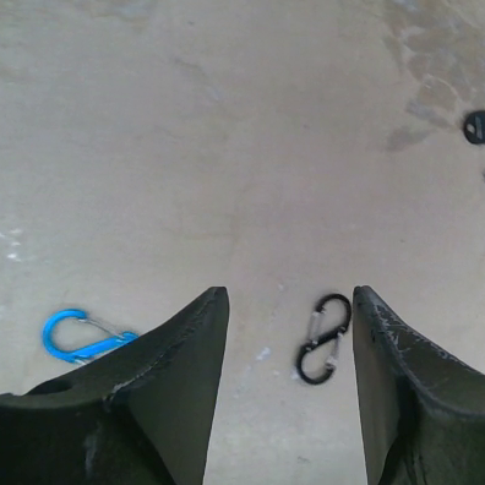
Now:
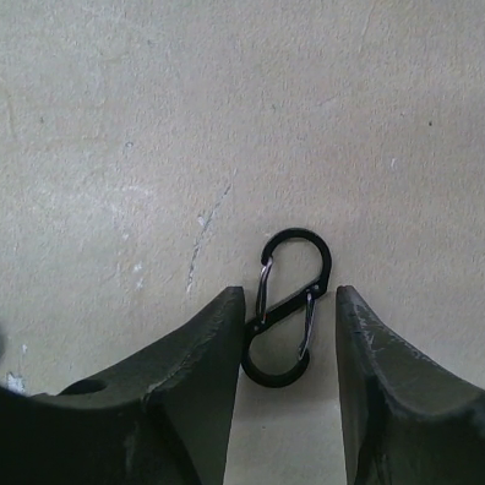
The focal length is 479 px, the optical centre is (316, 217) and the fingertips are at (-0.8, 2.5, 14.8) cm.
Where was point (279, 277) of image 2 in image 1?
[324, 320]
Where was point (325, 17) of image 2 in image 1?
[354, 179]
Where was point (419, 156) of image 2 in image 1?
[396, 257]
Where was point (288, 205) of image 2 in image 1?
[329, 280]
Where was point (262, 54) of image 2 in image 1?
[321, 197]
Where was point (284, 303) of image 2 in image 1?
[324, 334]
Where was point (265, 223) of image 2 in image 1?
[316, 289]
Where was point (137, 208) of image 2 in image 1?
[246, 278]
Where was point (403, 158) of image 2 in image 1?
[388, 258]
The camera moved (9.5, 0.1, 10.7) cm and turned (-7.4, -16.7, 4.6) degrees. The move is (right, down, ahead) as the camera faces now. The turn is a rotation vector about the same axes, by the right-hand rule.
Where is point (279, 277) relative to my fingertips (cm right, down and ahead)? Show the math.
In image 1: (324, 320)
Lens distortion: small
Corrected for the turn = (324, 320) rotated by (7.4, 16.7, -4.6) degrees = (473, 253)
Shift in x = 473 − 279 = 194 px
Pixels from centre = 473 − 316 = 157 px
Depth = (focal length × move right − pixels from centre × move ahead) / shift = (479 × 9.5 − 157 × 10.7) / 194 = (4550.5 − 1679.9) / 194 = 2870.6 / 194 = 14.8 cm
Right of the camera = (x − centre x) × depth / focal length = (279 − 316) × 14.8 / 479 = -1.1 cm
Down from the camera = (y − centre y) × depth / focal length = (277 − 217) × 14.8 / 479 = 1.9 cm
From the fingertips = (right, down, depth) − fingertips = (-1.1, 1.9, 14.8) − (-0.8, 2.5, 14.8) = (-0.3, -0.6, 0.0) cm
Would closing now pinch that exact spot? yes
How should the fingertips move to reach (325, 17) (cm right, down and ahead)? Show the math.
In image 1: (354, 179)
Lens distortion: small
Corrected for the turn = (354, 179) rotated by (7.4, 16.7, -4.6) degrees = (498, 101)
Shift in x = 498 − 325 = 173 px
Pixels from centre = 498 − 316 = 182 px
Depth = (focal length × move right − pixels from centre × move ahead) / shift = (479 × 9.5 − 182 × 10.7) / 173 = (4550.5 − 1947.4) / 173 = 2603.1 / 173 = 15.0 cm
Right of the camera = (x − centre x) × depth / focal length = (325 − 316) × 15.0 / 479 = 0.3 cm
Down from the camera = (y − centre y) × depth / focal length = (17 − 217) × 15.0 / 479 = -6.3 cm
From the fingertips = (right, down, depth) − fingertips = (0.3, -6.3, 15.0) − (-0.8, 2.5, 14.8) = (1.1, -8.8, 0.2) cm
Would closing now pinch that exact spot? no
